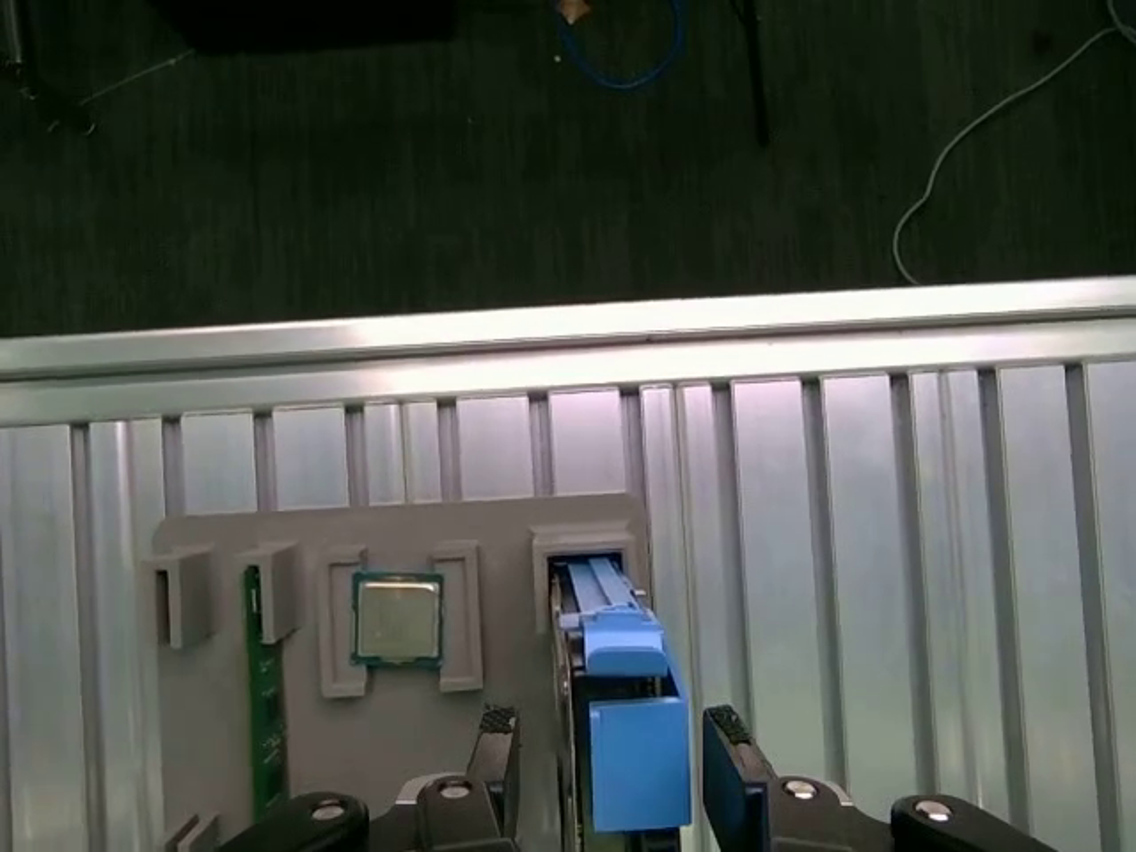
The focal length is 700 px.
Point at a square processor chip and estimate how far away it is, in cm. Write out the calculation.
Location: (400, 618)
Opposite edges: (397, 574), (397, 664)
Size in the image = 664 − 574 = 90 px
Actual size ≈ 3.6 cm
Depth = focal length × actual size / size in the image = 700 × 3.6 / 90 = 28.0 cm
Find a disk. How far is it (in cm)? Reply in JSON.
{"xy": [620, 702], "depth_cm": 14.4}
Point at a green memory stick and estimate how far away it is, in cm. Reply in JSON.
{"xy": [265, 694], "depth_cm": 27.3}
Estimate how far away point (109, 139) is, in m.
1.118
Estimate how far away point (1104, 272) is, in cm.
115.7
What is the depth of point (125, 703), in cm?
29.3
